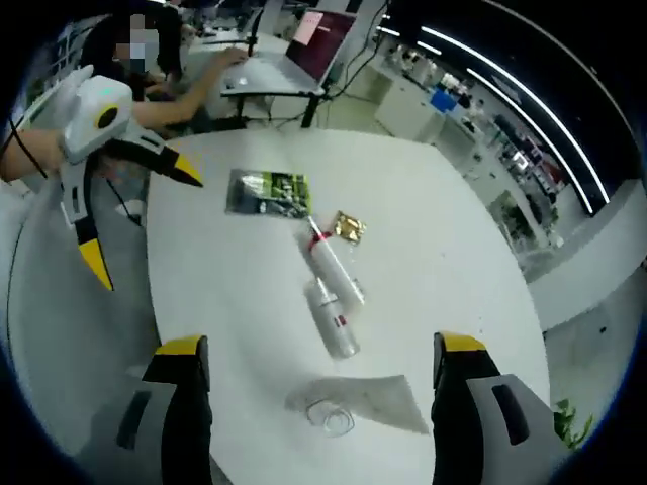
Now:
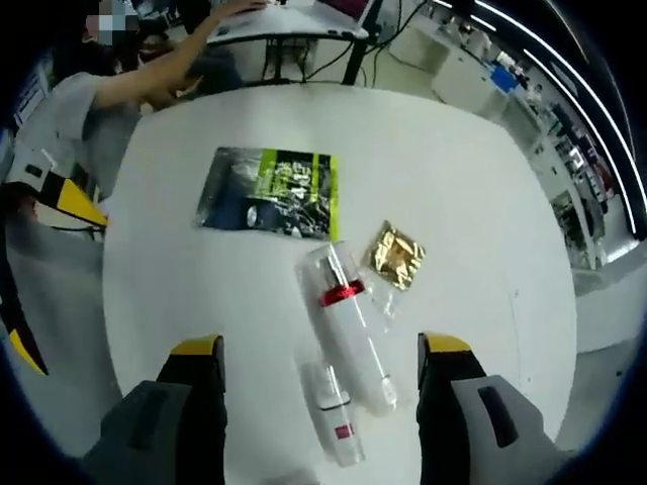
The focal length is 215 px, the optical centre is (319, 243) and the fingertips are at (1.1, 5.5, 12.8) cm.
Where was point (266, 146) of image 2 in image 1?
[262, 169]
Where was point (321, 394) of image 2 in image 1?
[318, 297]
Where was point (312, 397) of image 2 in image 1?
[313, 302]
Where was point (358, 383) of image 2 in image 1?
[339, 290]
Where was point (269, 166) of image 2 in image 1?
[267, 181]
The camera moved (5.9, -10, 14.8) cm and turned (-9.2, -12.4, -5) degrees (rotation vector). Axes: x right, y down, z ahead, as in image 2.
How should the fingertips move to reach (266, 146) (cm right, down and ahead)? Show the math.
Same point in image 1: (262, 169)
Lens distortion: small
Without the rotation = (262, 169) rotated by (9.2, 12.4, 5) degrees = (316, 128)
Parallax in x = 316 - 266 = 50 px
Pixels from centre = 316 - 319 = -3 px
Depth = (focal length * move right - pixels from centre * move ahead) / parallax = (215 * 5.9 - (-3) * 14.8) / 50 = (1268.5 - (-44.4)) / 50 = 1312.9 / 50 = 26.3 cm
Right of the camera ~ -7.2 cm
Down from the camera ~ -13.3 cm
Offset = (right, down, depth) - fingertips = (-7.2, -13.3, 26.3) - (1.1, 5.5, 12.8) = (-8.3, -18.8, 13.5) cm
Between the fingers? no
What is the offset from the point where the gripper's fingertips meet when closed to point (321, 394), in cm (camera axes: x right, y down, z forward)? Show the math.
Same point in image 1: (318, 297)
Lens distortion: too large to triangulate
Depth ~ 14.9 cm
Right of the camera ~ 0.2 cm
Down from the camera ~ 12.8 cm
Offset = (right, down, depth) - fingertips = (0.2, 12.8, 14.9) - (1.1, 5.5, 12.8) = (-0.9, 7.3, 2.1) cm
Between the fingers? no
